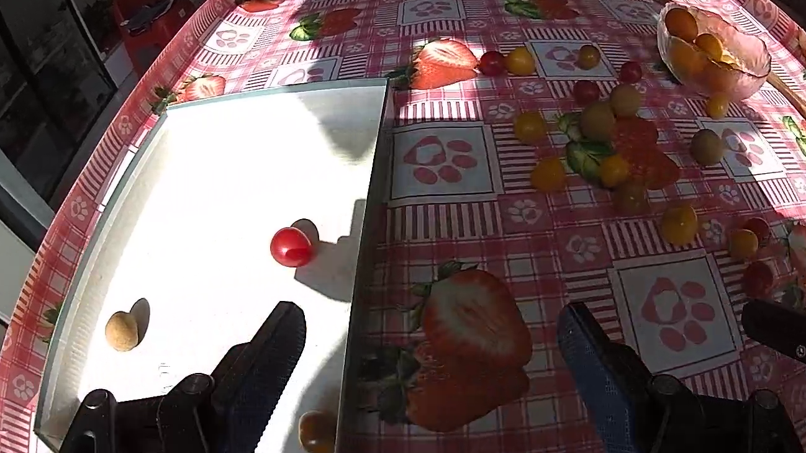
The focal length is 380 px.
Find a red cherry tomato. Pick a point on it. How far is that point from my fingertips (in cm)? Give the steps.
Where the fingertips would meet: at (429, 303), depth ~ 13.1 cm
Red cherry tomato: at (290, 245), depth ~ 19.5 cm
Forward = object depth - fingertip depth = 19.5 - 13.1 = 6.4 cm
Right of the fingertips ~ -7.5 cm
Down from the fingertips ~ -1.2 cm
Straight-line distance = sqrt(forward**2 + right**2 + down**2) = sqrt(6.4**2 + (-7.5)**2 + (-1.2)**2) = 9.9 cm
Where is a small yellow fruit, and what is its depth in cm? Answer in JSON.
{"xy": [614, 169], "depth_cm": 21.5}
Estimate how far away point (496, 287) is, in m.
0.194
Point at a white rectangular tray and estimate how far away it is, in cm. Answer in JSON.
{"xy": [225, 172], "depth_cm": 25.8}
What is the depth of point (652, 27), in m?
0.359
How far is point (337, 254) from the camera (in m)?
0.211
